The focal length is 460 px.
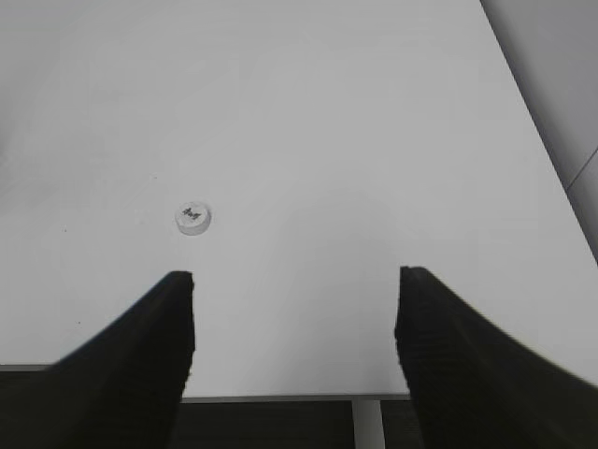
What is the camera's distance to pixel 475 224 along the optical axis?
0.416 metres

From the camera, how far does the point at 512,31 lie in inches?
24.23

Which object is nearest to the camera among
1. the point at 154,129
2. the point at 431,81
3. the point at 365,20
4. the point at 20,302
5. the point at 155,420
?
the point at 155,420

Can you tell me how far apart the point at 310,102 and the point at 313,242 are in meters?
0.184

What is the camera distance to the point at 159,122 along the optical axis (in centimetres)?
49.2

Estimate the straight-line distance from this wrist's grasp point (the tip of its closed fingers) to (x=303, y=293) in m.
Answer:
0.259

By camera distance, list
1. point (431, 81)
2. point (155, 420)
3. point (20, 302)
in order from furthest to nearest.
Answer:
point (431, 81)
point (20, 302)
point (155, 420)

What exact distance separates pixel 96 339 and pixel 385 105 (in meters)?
0.465

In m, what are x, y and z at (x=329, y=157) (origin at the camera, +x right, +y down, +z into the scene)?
(0.029, -0.051, 0.464)

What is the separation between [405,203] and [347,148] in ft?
0.286

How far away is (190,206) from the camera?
16.65 inches

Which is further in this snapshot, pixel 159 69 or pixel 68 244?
pixel 159 69

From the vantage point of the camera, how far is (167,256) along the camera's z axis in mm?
395

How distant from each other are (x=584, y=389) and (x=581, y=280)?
0.370 m

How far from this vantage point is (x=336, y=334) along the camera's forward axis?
0.356 m

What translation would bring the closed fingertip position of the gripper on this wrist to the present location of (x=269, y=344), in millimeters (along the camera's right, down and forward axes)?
(-23, 79, 230)

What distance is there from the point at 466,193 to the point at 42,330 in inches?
15.02

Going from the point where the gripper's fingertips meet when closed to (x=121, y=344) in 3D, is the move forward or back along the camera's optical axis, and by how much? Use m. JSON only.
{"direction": "back", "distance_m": 0.038}

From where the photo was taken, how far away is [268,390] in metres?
0.331

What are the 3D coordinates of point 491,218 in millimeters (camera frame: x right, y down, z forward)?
(174, 10, 421)

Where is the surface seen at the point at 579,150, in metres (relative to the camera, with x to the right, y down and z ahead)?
(0.286, -0.059, 0.476)

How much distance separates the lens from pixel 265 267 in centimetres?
39.0

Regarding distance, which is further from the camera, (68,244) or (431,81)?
(431,81)

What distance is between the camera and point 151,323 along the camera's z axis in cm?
9.1

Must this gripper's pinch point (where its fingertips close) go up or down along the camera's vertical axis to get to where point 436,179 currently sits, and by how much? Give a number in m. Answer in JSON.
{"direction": "up", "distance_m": 0.053}

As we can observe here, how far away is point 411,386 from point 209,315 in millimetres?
276
